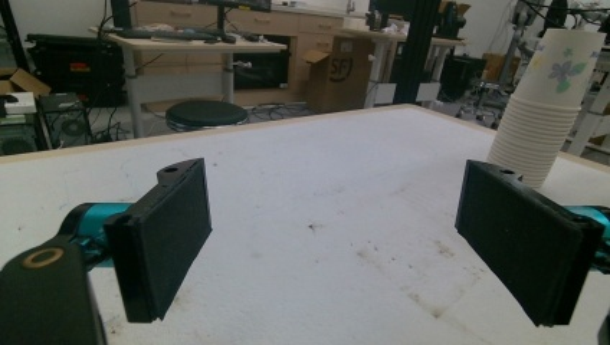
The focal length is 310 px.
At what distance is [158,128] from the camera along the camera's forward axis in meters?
1.769

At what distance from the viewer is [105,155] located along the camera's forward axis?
1.172 ft

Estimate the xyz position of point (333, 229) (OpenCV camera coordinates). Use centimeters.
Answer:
(2.6, 5.2, 27.7)

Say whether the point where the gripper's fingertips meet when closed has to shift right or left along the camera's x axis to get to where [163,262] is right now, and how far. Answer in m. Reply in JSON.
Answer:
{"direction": "left", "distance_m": 0.043}

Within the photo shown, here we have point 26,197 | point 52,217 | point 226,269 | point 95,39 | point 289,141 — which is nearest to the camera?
point 226,269

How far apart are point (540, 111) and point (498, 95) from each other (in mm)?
3765

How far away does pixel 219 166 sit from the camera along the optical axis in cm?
36.5

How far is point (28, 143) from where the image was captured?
116.9cm

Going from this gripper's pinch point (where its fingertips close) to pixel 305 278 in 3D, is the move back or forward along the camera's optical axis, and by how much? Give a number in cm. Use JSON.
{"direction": "forward", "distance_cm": 11.0}

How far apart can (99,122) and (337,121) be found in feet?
6.809

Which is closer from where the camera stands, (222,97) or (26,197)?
(26,197)

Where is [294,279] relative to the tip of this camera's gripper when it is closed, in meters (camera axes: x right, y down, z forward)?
(-0.018, 0.070, 0.107)

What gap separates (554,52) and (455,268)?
0.273 m

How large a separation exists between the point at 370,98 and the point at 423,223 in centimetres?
216.2

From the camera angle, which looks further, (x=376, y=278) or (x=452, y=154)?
(x=452, y=154)

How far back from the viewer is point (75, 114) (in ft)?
4.619

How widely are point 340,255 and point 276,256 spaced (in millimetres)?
50

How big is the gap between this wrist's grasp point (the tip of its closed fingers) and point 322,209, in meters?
0.196

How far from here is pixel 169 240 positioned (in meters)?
0.075

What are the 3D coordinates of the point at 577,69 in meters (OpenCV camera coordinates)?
(0.294, -0.109, 0.332)

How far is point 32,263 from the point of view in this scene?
56mm

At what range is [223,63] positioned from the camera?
188.7cm

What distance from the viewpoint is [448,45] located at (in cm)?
264.5

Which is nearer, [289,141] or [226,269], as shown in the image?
[226,269]

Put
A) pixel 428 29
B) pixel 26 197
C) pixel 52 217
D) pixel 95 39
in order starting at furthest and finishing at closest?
pixel 95 39 > pixel 428 29 > pixel 26 197 > pixel 52 217

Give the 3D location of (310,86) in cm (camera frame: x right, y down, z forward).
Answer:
(5.5, -74.8, 277.4)

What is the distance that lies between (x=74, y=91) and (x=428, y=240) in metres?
2.885
